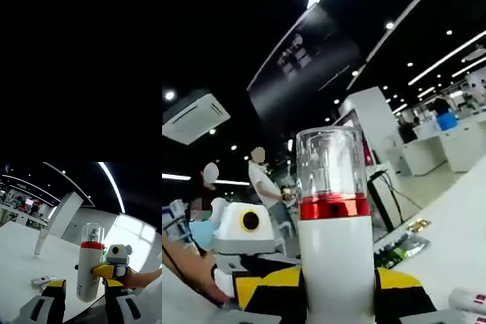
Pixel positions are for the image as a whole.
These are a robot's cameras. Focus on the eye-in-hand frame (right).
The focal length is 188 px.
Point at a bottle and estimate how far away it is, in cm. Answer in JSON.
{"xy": [333, 236], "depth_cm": 8.6}
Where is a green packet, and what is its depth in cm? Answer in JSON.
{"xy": [405, 246], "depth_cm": 44.6}
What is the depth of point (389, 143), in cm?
455.7
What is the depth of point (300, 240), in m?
0.094
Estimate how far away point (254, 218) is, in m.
0.210
